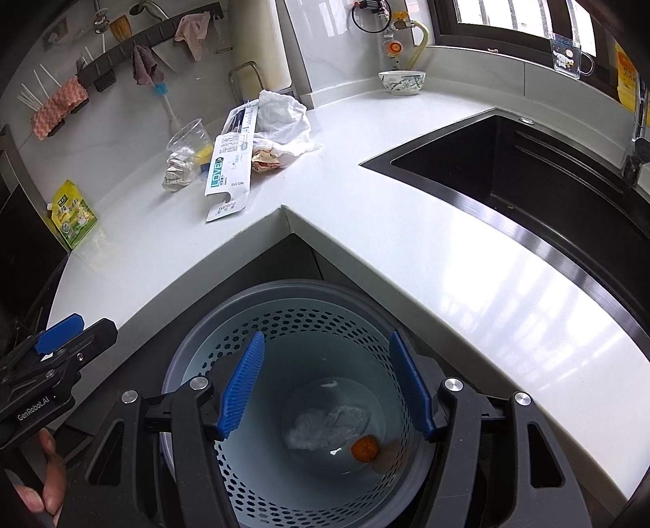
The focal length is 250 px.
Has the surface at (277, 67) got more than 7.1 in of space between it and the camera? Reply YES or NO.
YES

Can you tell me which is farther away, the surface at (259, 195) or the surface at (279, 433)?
Ranking the surface at (259, 195) and the surface at (279, 433) by depth, the farther comes out as the surface at (279, 433).

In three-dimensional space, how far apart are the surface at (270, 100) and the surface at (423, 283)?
The straight-line distance between the surface at (270, 100) and the surface at (423, 283) is 13.0 in.

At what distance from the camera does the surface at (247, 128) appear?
The estimated depth of the surface at (247, 128) from the camera is 11.2 in.

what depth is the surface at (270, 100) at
The estimated depth of the surface at (270, 100) from the camera is 11.4 in.

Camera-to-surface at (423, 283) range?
The surface at (423, 283) has a depth from the camera of 5.6 in.

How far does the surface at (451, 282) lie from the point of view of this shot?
The surface at (451, 282) sits 5.5 in from the camera.

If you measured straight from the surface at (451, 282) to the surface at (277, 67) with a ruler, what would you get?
The real-world distance between the surface at (451, 282) and the surface at (277, 67) is approximately 20.4 in.

